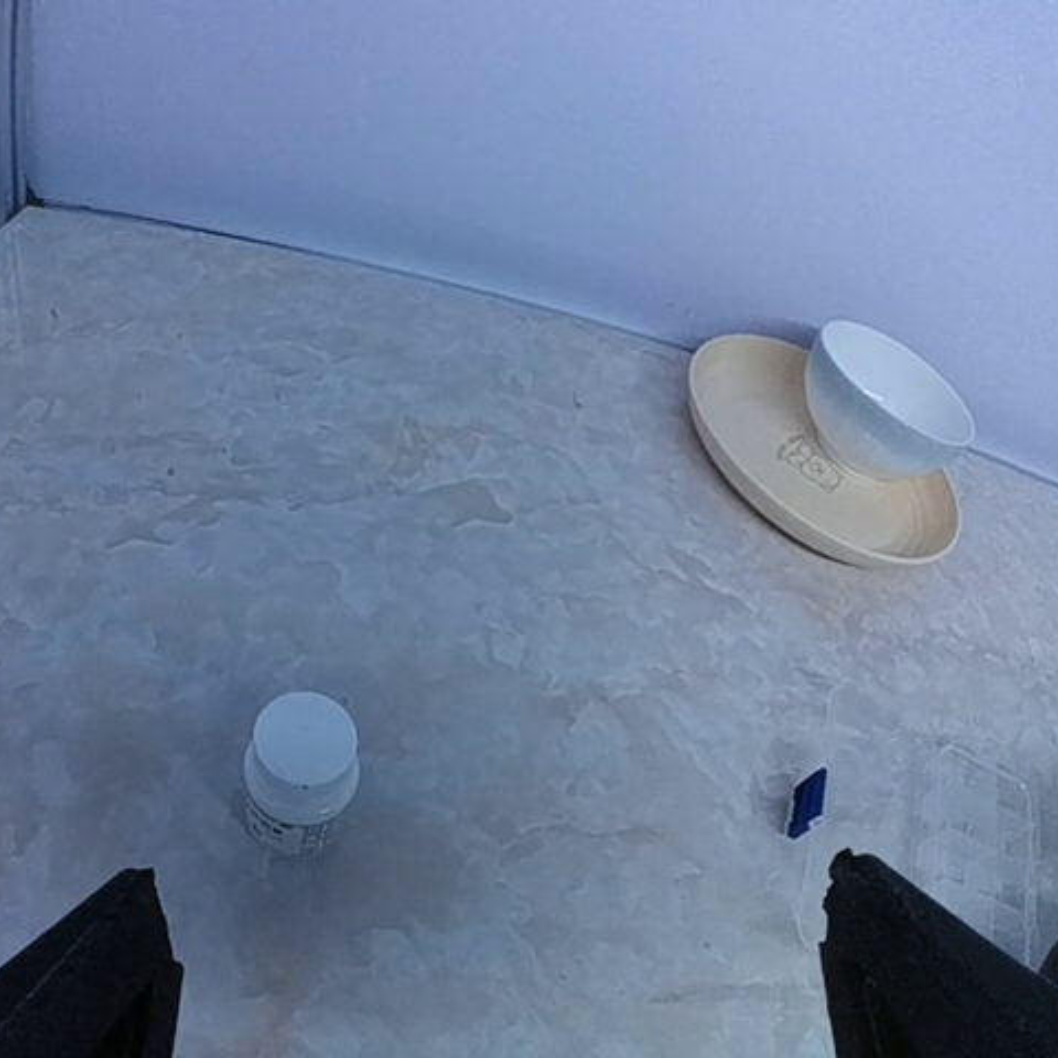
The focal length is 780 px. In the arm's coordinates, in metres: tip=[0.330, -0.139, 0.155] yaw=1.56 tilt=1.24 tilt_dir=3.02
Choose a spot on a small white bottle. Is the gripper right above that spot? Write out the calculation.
Small white bottle: pixel (300, 754)
Where the gripper would land: (350, 1031)
Error right in the image ≈ -0.026 m
Error up in the image ≈ 0.065 m
Image right, in the arm's axes = (cos(yaw), sin(yaw)) = (cos(1.56), sin(1.56)) = (0.011, 1.000)
Image up, in the arm's axes = (-sin(yaw), cos(yaw)) = (-1.000, 0.011)
Move = error right × image right + error up × image up = -0.026 × (0.011, 1.000) + 0.065 × (-1.000, 0.011) = (-0.065, -0.025) m
Goal = tip + move = (0.330, -0.139) + (-0.065, -0.025) = (0.265, -0.164) m
Length of the move = √((-0.065)² + (-0.025)²) = 0.070 m
Lined up (within 0.02 m)? 0.070 ≥ 0.02, so no
